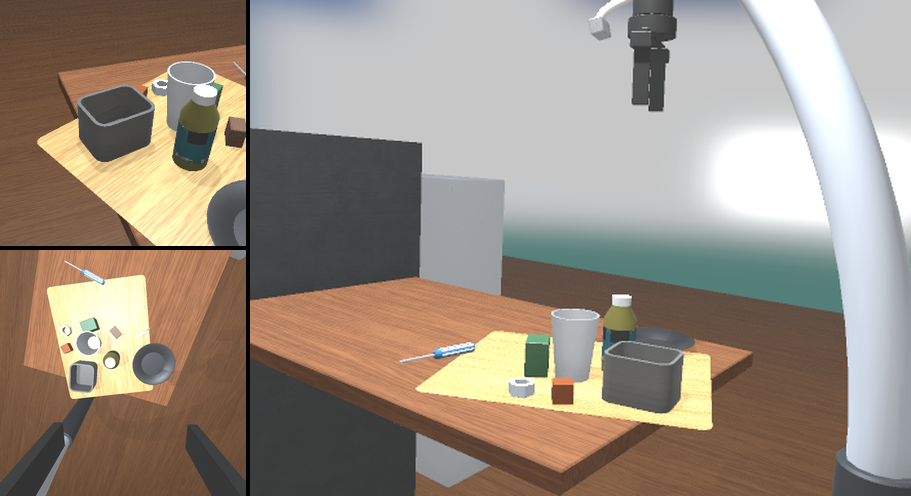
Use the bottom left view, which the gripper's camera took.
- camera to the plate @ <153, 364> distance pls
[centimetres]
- 52.1 cm.
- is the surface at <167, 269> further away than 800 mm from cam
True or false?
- False.
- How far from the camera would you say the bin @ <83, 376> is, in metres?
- 0.533 m.
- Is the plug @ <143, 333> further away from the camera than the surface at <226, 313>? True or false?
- False.
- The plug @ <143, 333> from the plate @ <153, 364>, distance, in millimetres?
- 117 mm.
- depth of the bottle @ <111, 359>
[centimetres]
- 40.2 cm.
